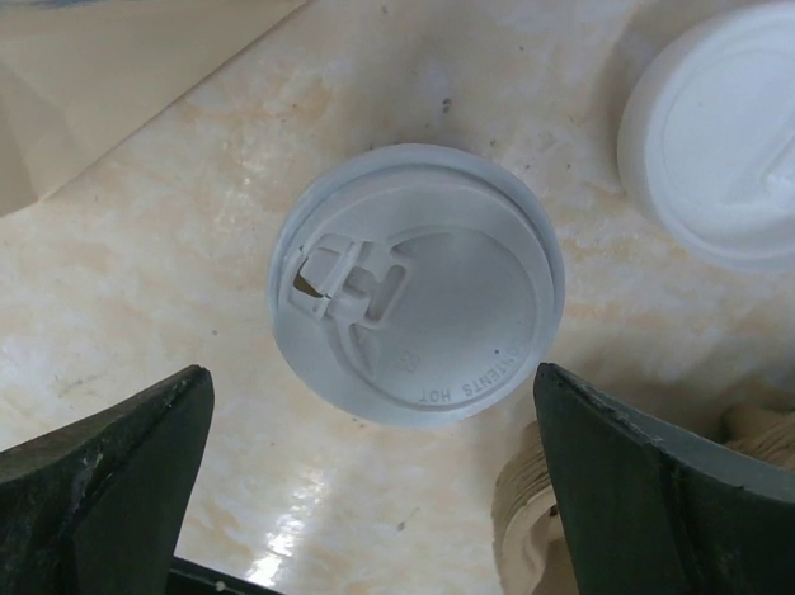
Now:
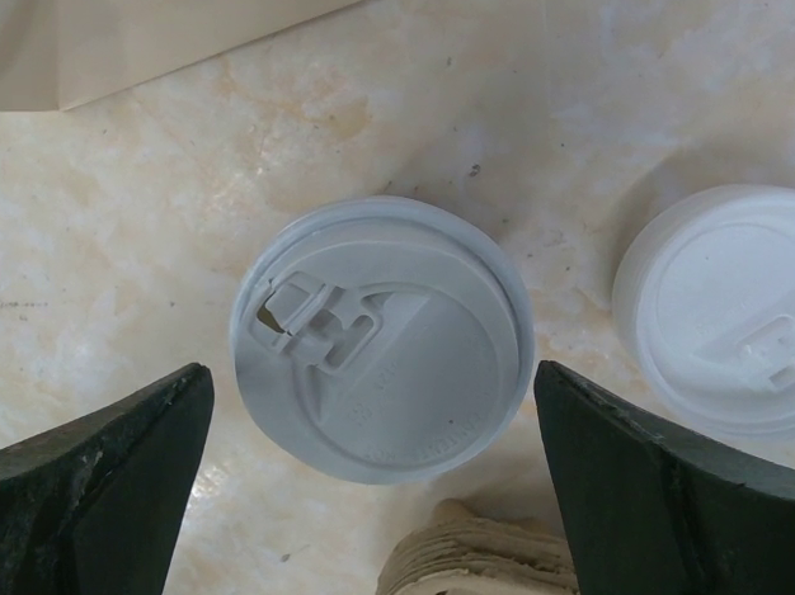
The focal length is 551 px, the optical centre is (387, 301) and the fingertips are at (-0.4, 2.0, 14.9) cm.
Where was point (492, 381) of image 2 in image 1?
[529, 303]
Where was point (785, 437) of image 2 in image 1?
out of view
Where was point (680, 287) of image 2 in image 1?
[683, 143]
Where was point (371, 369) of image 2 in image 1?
[412, 315]
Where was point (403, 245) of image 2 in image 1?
[413, 188]
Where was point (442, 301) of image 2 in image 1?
[465, 235]
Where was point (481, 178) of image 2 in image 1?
[455, 110]
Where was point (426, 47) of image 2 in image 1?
[357, 4]
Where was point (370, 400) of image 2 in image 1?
[415, 346]
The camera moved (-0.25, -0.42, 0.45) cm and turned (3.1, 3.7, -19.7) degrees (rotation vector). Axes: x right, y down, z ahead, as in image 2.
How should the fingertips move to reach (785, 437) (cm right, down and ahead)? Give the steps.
Match in image 1: out of view, so can't triangulate
Estimated depth ≈ 21.2 cm
Right of the camera ≈ 15.5 cm
Down from the camera ≈ 5.3 cm
Offset = (right, down, depth) − fingertips = (15.5, 5.3, 21.2) − (-0.4, 2.0, 14.9) = (15.9, 3.3, 6.3) cm
Between the fingers? no
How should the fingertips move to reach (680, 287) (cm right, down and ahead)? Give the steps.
Match in image 1: (683, 143)
Lens distortion: small, but the point shifts too little to triangulate reliably
Estimated depth ≈ 20.9 cm
Right of the camera = (x − centre x) × depth ÷ focal length = (680 − 387) × 20.9 ÷ 551 = 11.1 cm
Down from the camera = (y − centre y) × depth ÷ focal length = (287 − 301) × 20.9 ÷ 551 = -0.5 cm
Offset = (right, down, depth) − fingertips = (11.1, -0.5, 20.9) − (-0.4, 2.0, 14.9) = (11.5, -2.5, 6.0) cm
Between the fingers? no
